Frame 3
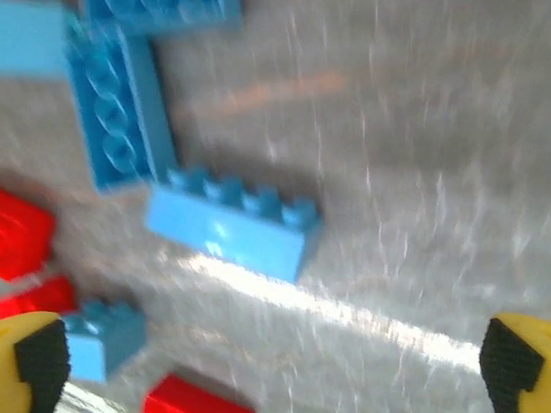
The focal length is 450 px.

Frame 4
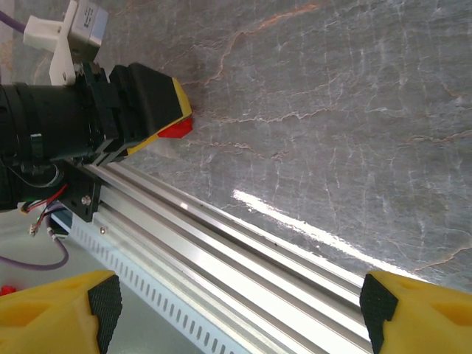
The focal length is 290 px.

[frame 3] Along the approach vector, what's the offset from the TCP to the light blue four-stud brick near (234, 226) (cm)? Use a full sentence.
Projected onto the approach axis, the distance from the fingertips to the light blue four-stud brick near (234, 226) comes to 7.0 cm.
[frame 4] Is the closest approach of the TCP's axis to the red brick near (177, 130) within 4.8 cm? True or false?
False.
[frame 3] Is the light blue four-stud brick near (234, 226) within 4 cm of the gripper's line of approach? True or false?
True.
